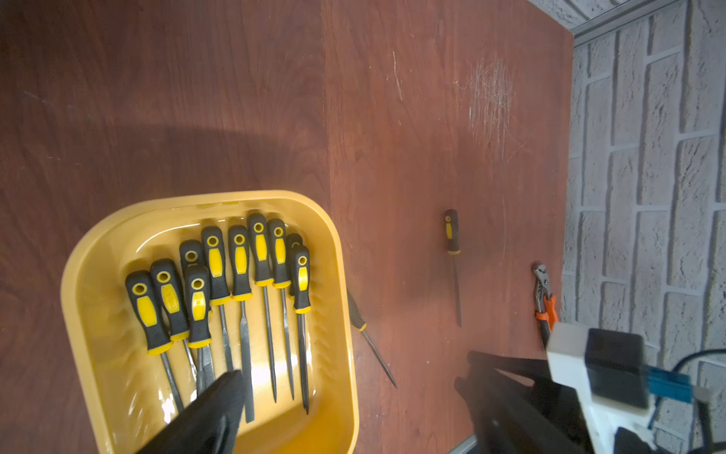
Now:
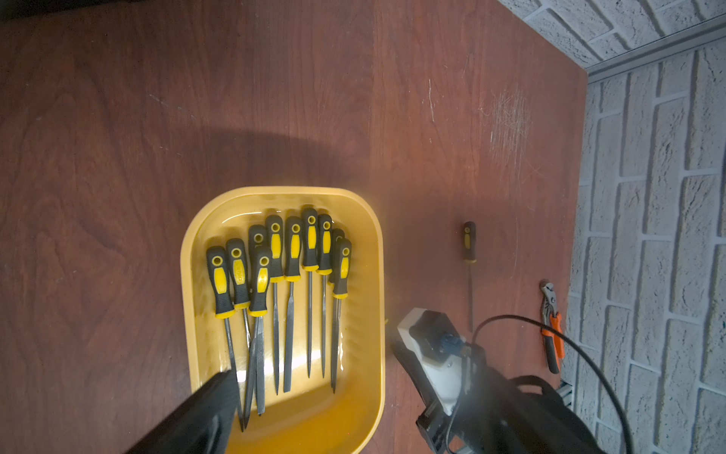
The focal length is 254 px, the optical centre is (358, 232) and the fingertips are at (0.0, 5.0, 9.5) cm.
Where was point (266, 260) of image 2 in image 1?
[200, 282]
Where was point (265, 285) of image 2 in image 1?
[203, 310]
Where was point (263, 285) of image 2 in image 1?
[200, 311]
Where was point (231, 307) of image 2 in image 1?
[167, 339]
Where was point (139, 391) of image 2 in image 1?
[61, 451]
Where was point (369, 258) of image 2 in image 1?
[329, 265]
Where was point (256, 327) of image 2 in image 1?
[201, 358]
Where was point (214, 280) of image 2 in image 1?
[138, 311]
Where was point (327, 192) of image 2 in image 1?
[270, 196]
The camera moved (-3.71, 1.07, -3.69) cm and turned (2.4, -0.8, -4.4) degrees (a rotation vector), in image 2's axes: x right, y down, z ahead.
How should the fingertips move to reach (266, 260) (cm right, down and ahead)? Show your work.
In image 1: (200, 282)
Lens distortion: small
Corrected for the turn = (200, 282) rotated by (-2.4, 0.8, 4.4) degrees = (200, 280)
Parallax in x = 200 - 266 = -66 px
Pixels from centre = 200 - 358 = -158 px
Depth = (focal length * move right - pixels from centre * move ahead) / parallax = (254 * (-3.71) - (-158) * (-3.69)) / (-66) = (-942.34 - 583.02) / (-66) = -1525.36 / (-66) = 23.1 cm
Right of the camera ~ -8.3 cm
Down from the camera ~ 2.3 cm
From the fingertips = (right, down, depth) - fingertips = (-8.3, 2.3, 23.1) - (0.0, 5.0, 9.5) = (-8.3, -2.7, 13.6) cm
Is that point where the fingertips would close? no
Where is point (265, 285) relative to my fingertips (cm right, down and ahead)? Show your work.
In image 1: (203, 310)
Lens distortion: small
Corrected for the turn = (203, 310) rotated by (-2.4, 0.8, 4.4) degrees = (200, 309)
Parallax in x = 200 - 265 = -65 px
Pixels from centre = 200 - 358 = -158 px
Depth = (focal length * move right - pixels from centre * move ahead) / parallax = (254 * (-3.71) - (-158) * (-3.69)) / (-65) = (-942.34 - 583.02) / (-65) = -1525.36 / (-65) = 23.5 cm
Right of the camera ~ -8.5 cm
Down from the camera ~ 4.5 cm
From the fingertips = (right, down, depth) - fingertips = (-8.5, 4.5, 23.5) - (0.0, 5.0, 9.5) = (-8.5, -0.5, 14.0) cm
Is that point where the fingertips would close? no
